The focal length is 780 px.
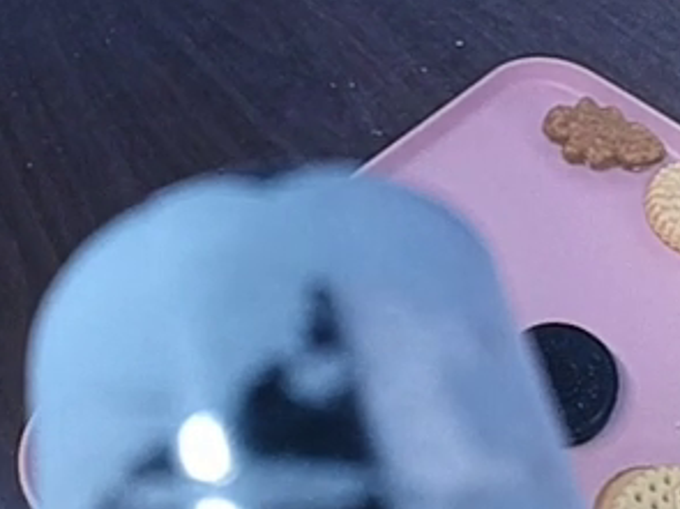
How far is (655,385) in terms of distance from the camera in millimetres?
272

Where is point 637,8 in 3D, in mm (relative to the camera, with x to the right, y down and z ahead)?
(171, -136, 409)

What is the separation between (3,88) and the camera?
39.5 cm

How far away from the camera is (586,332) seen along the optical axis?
276 mm

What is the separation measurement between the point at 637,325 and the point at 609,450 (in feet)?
0.18

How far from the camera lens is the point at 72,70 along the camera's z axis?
1.312 feet

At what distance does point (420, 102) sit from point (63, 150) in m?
0.18

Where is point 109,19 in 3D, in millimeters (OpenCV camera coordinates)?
(-134, -135, 426)

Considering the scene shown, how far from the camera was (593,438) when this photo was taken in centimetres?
25.9

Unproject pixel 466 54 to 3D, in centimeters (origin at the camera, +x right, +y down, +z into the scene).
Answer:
(6.6, -10.2, 39.0)

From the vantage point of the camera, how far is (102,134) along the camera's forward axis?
369 mm

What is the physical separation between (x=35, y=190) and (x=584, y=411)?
259mm

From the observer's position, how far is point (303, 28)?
0.41 metres

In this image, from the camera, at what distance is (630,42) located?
1.280 ft

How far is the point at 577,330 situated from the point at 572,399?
28 millimetres

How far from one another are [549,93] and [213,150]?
16.3 centimetres

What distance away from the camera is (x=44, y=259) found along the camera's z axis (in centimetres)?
32.5
